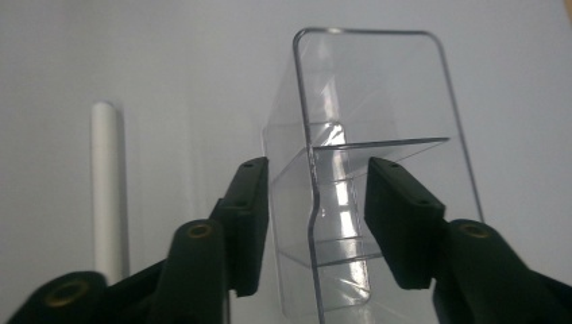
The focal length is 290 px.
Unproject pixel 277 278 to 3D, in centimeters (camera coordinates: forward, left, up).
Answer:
(18.6, 0.5, -7.4)

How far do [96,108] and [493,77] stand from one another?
0.316 metres

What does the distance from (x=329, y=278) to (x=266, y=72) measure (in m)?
0.151

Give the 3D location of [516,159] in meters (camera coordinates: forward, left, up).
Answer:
(0.248, -0.196, 0.001)

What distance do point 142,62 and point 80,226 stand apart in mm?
110

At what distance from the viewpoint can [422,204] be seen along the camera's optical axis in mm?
72

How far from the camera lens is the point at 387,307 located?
19.7cm

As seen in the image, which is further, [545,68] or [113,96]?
[545,68]

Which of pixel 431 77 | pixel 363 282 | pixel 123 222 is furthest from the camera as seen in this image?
pixel 431 77

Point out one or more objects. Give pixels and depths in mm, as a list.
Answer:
- white stick [107,196]: 164 mm
- box [371,95]: 231 mm

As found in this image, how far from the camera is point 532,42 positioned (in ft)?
0.923

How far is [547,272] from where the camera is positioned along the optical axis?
23.0 centimetres

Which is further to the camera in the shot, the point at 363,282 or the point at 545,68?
the point at 545,68

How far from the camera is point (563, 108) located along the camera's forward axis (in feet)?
0.889

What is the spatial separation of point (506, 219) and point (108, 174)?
0.289 meters

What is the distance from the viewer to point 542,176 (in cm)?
25.0

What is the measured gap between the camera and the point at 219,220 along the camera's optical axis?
0.069 m

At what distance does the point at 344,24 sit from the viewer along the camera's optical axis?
0.789ft
